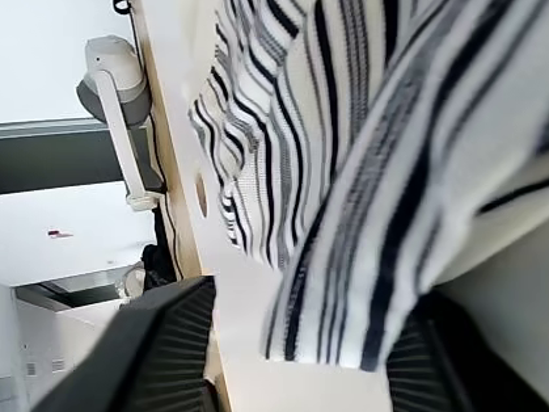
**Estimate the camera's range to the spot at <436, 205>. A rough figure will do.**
7 cm.

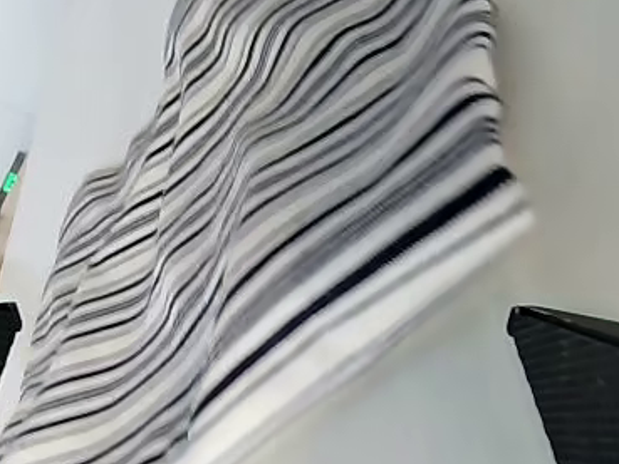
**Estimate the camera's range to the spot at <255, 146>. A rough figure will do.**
19 cm.

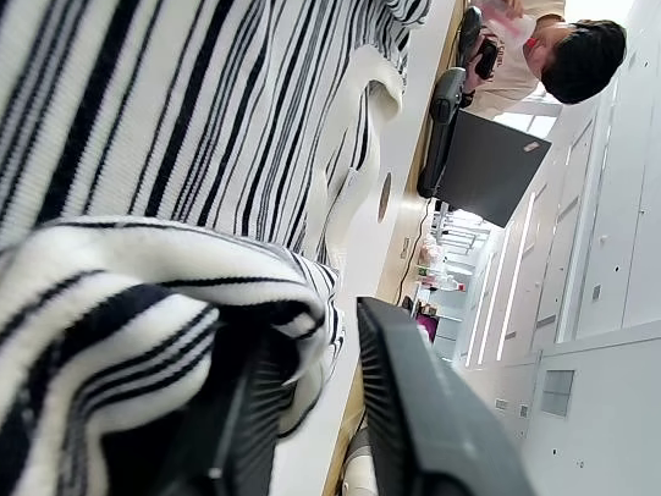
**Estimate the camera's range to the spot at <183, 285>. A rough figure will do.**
7 cm.

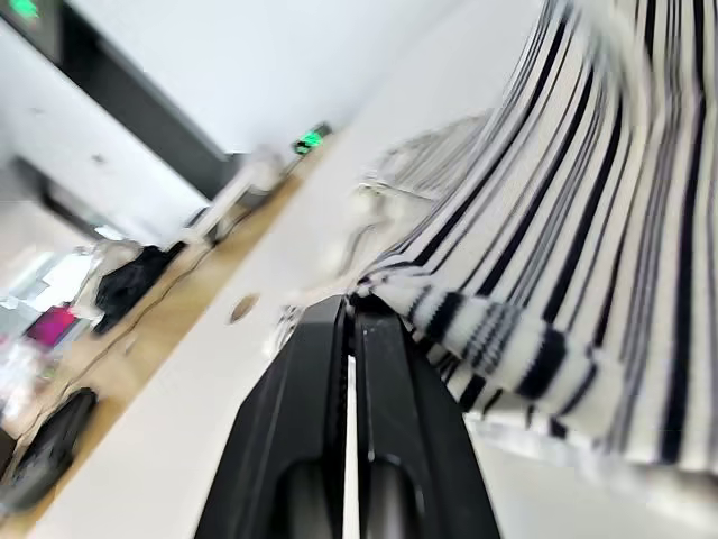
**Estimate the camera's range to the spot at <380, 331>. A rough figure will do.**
7 cm.

